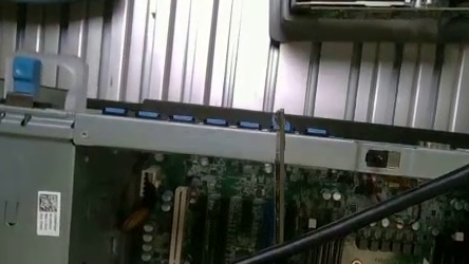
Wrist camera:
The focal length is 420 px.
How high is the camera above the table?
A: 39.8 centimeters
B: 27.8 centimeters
A

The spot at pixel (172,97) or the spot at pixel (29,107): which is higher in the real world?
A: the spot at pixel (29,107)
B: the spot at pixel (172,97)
A

